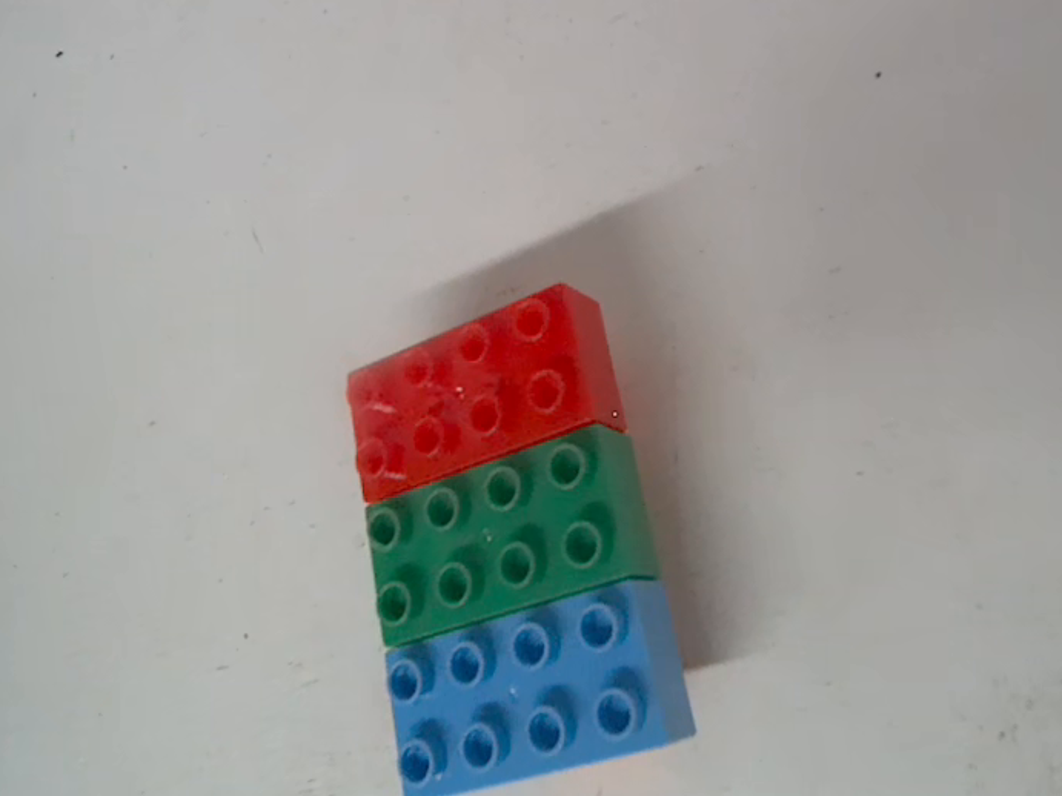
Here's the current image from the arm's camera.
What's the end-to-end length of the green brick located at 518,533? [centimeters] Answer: 6.6
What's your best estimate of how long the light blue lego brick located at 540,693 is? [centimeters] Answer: 6.6
